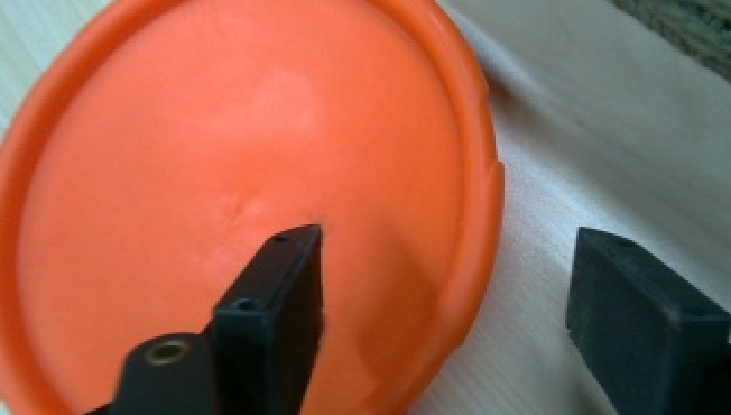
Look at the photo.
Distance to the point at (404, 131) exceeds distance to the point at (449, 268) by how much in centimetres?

2.2

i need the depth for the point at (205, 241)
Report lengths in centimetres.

14.2

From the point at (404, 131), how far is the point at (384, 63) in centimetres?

2.0

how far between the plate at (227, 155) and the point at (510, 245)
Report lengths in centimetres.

8.4

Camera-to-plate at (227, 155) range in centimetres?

14.6

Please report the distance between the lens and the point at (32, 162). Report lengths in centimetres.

15.5

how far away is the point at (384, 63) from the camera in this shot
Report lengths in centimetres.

12.9

